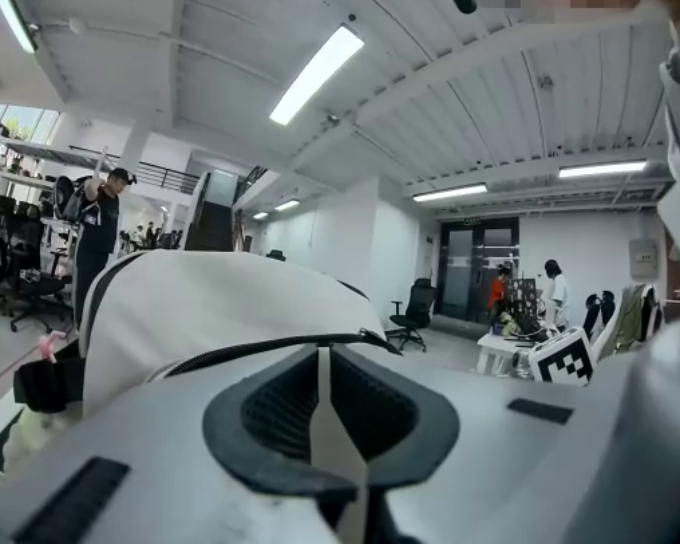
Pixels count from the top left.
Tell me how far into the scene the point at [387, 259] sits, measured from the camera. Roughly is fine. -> 3.5 meters from the camera.
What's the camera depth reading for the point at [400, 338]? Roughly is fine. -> It's 3.3 meters away.
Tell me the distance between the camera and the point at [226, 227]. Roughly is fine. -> Somewhere near 5.4 meters.
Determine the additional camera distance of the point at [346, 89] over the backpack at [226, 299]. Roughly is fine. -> It's 1.4 meters deeper.
